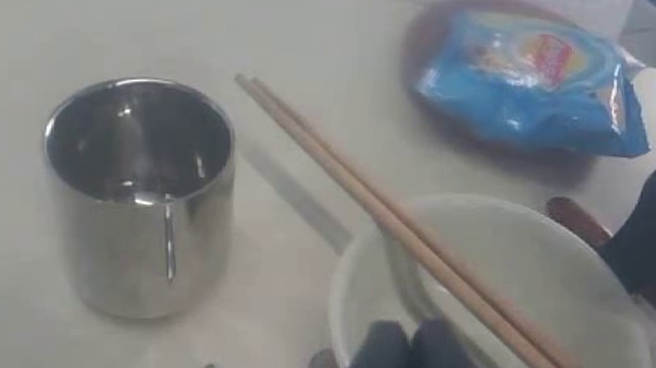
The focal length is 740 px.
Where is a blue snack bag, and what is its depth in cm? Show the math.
Location: (533, 83)
Edge pixels: (426, 66), (637, 101)
Size in the image = √((637 - 426)² + (101 - 66)²) = 214 px
True size ≈ 12.5 cm
Depth = focal length · true size / size in the image = 740 · 12.5 / 214 = 43.2 cm
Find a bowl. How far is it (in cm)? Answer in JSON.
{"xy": [524, 254], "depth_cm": 36.6}
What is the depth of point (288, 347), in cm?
34.5
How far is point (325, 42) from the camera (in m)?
0.513
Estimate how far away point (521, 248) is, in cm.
36.6
